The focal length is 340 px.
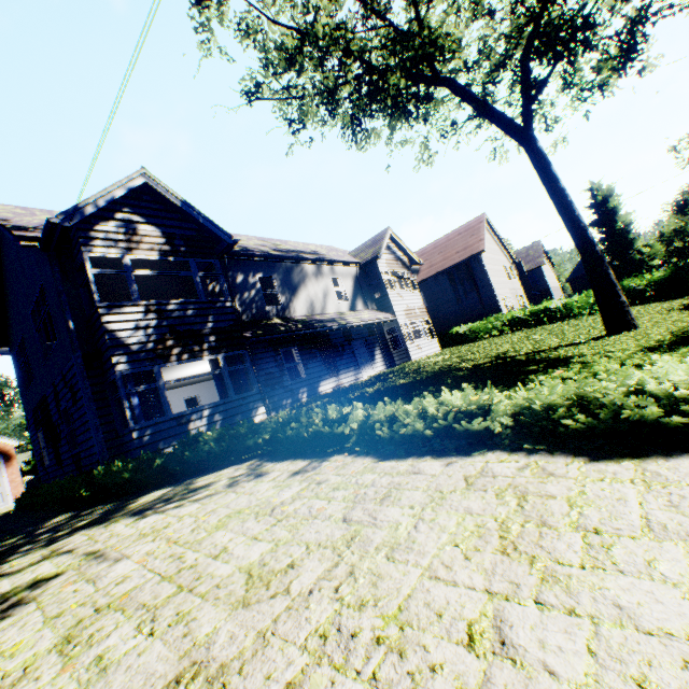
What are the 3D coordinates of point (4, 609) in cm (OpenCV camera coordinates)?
(-331, 259, 336)

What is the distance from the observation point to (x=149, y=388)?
9.73 metres

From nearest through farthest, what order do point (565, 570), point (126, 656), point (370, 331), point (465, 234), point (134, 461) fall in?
point (565, 570)
point (126, 656)
point (134, 461)
point (370, 331)
point (465, 234)

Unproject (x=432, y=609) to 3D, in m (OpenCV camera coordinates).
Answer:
(0.51, 1.55, 2.01)

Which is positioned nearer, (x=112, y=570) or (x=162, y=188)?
(x=112, y=570)

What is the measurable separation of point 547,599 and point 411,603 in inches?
29.8

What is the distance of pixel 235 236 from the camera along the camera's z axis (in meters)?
20.8

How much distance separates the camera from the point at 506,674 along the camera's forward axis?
1.54 metres

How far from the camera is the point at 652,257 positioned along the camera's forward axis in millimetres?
38938

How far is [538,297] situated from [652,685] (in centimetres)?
5781

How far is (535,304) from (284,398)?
49398 mm

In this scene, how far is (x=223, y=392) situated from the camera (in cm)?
1177

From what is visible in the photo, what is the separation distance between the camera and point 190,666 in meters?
2.05

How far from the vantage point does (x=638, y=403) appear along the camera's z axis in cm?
326

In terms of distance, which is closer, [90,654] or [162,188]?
[90,654]

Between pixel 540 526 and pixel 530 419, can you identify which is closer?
pixel 540 526

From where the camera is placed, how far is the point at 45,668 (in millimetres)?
2373

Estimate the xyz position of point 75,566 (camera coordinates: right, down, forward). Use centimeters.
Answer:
(-308, 255, 395)

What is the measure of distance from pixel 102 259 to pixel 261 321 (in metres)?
9.55

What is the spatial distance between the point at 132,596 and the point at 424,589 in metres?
2.56

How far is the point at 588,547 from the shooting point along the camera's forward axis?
2184 millimetres

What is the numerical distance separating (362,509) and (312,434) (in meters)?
2.91

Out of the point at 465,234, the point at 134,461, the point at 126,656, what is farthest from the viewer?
the point at 465,234
